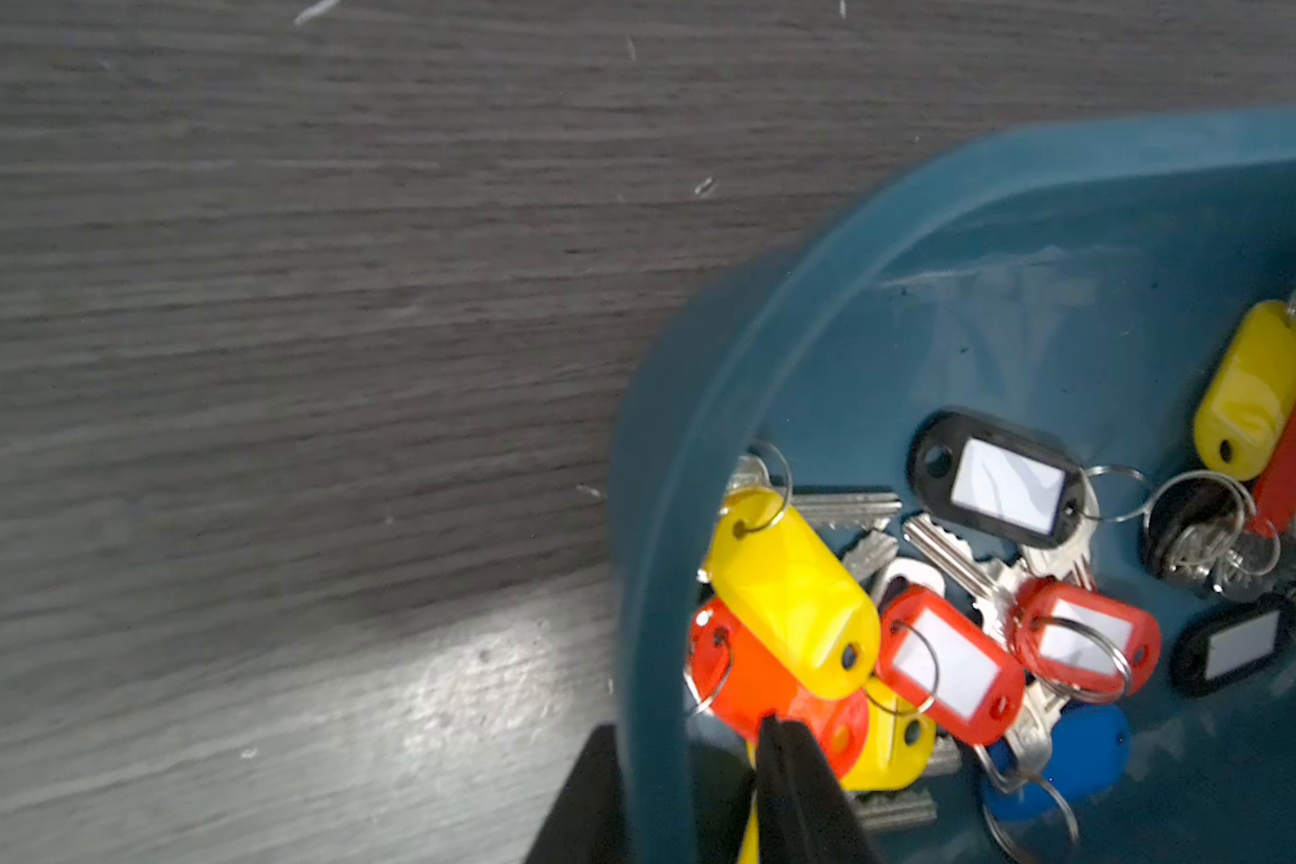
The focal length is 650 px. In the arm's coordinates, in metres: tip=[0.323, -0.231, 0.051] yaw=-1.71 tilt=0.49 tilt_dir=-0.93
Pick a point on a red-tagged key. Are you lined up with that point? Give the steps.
Red-tagged key: at (941, 660)
Going straight down, the gripper lands at: (618, 653)
Offset right in the image: about 0.061 m
Offset up in the image: about -0.004 m
Image right, in the arm's axes = (cos(yaw), sin(yaw)) = (cos(-1.71), sin(-1.71)) = (-0.139, -0.990)
Image up, in the arm's axes = (-sin(yaw), cos(yaw)) = (0.990, -0.139)
Move = offset right * image right + offset up * image up = 0.061 * (-0.139, -0.990) + (-0.004) * (0.990, -0.139) = (-0.012, -0.060) m
Target = tip + move = (0.323, -0.231) + (-0.012, -0.060) = (0.311, -0.291) m
Distance to move = sqrt((-0.012)^2 + (-0.060)^2) = 0.061 m
Lined up (within 0.02 m)? 0.061 >= 0.02, so no
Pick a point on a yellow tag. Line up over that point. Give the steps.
Yellow tag: at (785, 587)
Going straight down, the gripper lands at: (618, 653)
Offset right in the image: about 0.023 m
Offset up in the image: about 0.018 m
Image right, in the arm's axes = (cos(yaw), sin(yaw)) = (cos(-1.71), sin(-1.71)) = (-0.139, -0.990)
Image up, in the arm's axes = (-sin(yaw), cos(yaw)) = (0.990, -0.139)
Move = offset right * image right + offset up * image up = 0.023 * (-0.139, -0.990) + 0.018 * (0.990, -0.139) = (0.015, -0.025) m
Target = tip + move = (0.323, -0.231) + (0.015, -0.025) = (0.338, -0.256) m
Distance to move = sqrt(0.015^2 + (-0.025)^2) = 0.029 m
Lined up before moving (within 0.02 m)? 0.029 >= 0.02, so no
